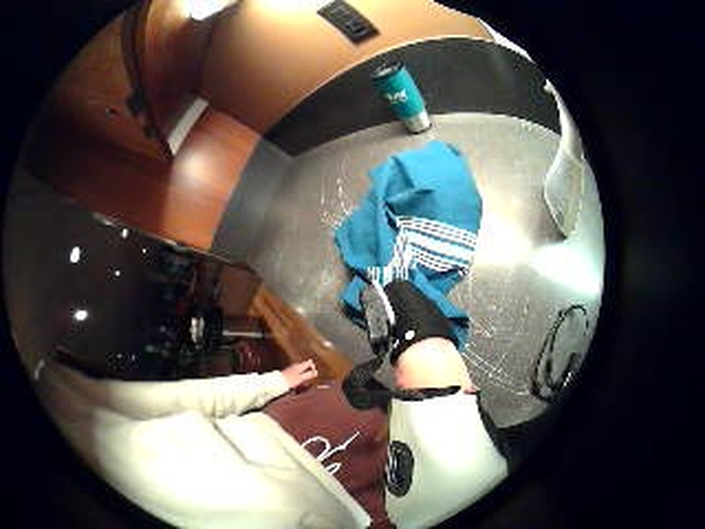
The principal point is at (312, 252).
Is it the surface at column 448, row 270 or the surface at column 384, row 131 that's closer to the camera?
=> surface at column 448, row 270
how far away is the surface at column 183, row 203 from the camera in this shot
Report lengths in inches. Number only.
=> 25.3
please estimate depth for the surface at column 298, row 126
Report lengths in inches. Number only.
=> 23.4
